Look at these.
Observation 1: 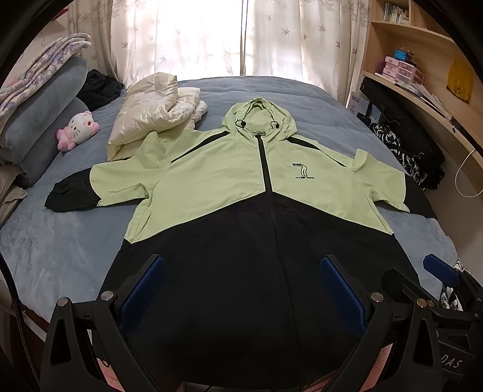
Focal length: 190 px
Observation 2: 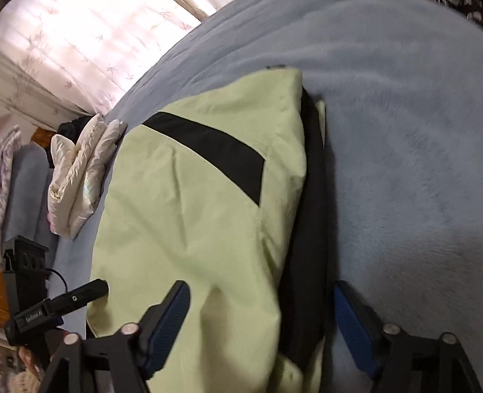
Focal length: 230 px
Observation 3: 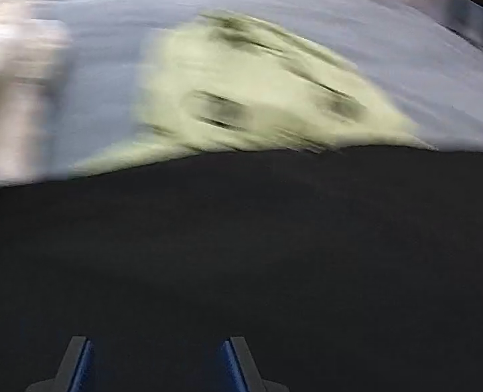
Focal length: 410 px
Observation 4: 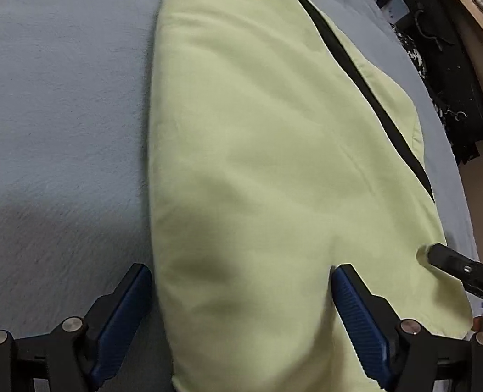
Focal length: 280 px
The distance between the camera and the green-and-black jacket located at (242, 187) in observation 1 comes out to 39 cm.
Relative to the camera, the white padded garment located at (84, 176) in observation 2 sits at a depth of 45 cm.
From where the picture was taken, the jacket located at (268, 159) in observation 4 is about 12 cm away.
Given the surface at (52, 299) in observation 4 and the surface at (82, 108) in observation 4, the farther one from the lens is the surface at (82, 108) in observation 4.
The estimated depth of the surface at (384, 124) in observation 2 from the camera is 12 cm.
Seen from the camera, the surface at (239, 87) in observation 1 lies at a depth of 89 cm.
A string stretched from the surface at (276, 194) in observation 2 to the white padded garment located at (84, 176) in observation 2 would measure 53 cm.
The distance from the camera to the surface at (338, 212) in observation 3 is 26 cm.
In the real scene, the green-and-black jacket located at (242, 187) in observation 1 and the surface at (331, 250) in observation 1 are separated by 22 cm, point to point.
